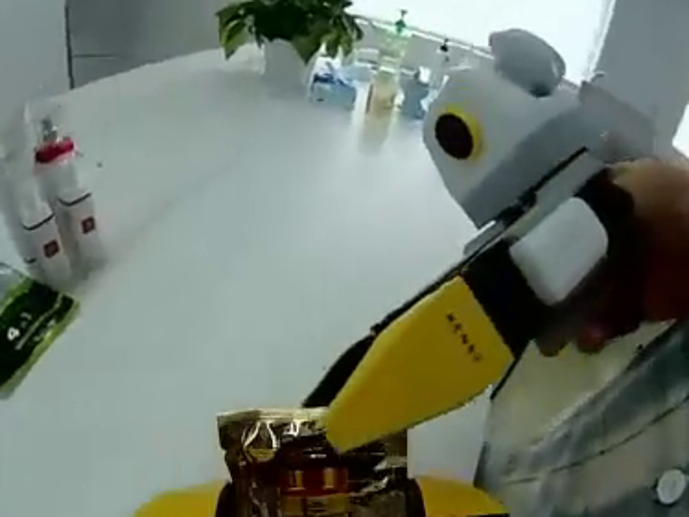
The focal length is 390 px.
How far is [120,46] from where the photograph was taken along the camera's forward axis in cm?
240.7

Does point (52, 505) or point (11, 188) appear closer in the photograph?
point (52, 505)

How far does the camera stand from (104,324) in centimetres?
28.7

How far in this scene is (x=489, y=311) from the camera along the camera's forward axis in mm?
87

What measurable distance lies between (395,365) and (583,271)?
5.3 centimetres

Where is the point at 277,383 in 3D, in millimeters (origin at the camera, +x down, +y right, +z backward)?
(94, -50, -279)

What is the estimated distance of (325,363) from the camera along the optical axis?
302 mm

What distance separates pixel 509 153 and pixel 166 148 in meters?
0.567

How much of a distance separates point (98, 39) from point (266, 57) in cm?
266.8

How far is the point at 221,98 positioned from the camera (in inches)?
31.72

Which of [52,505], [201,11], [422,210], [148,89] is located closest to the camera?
[52,505]

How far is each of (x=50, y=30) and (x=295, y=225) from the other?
2721mm

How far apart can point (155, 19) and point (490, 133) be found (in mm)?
3073

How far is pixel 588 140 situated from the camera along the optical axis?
133 millimetres

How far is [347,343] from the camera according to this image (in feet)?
1.056

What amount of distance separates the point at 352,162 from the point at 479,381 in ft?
1.814

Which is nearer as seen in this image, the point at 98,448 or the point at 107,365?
the point at 98,448

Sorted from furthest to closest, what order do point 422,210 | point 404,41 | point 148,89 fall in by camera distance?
point 404,41 > point 148,89 > point 422,210

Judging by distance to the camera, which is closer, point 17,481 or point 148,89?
point 17,481

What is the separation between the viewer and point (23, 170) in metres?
0.242

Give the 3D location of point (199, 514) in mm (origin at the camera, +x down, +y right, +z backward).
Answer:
(62, -35, -75)

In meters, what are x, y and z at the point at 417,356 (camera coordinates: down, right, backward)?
(0.023, 0.018, -0.092)

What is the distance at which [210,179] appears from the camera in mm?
501
